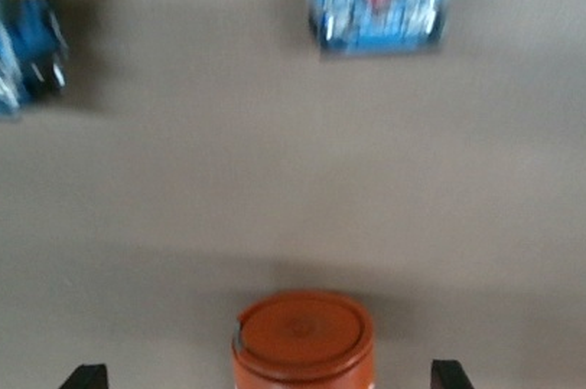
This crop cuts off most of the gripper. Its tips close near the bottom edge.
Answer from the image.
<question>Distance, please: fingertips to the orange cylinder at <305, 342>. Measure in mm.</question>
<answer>14</answer>
